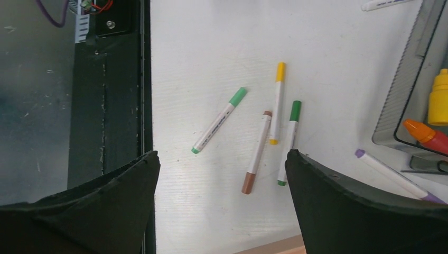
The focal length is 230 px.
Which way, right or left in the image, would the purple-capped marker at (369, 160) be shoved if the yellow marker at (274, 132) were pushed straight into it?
right
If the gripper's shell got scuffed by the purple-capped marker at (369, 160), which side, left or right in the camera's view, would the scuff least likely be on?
left
